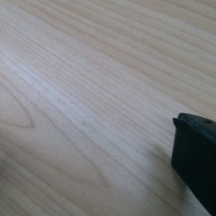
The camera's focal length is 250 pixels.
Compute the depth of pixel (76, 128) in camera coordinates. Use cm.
11.2
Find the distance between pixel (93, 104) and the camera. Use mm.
119
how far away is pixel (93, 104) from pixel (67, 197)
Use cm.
4.4
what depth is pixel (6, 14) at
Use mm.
140
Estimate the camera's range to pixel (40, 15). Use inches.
5.7
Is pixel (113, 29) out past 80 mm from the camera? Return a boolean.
true
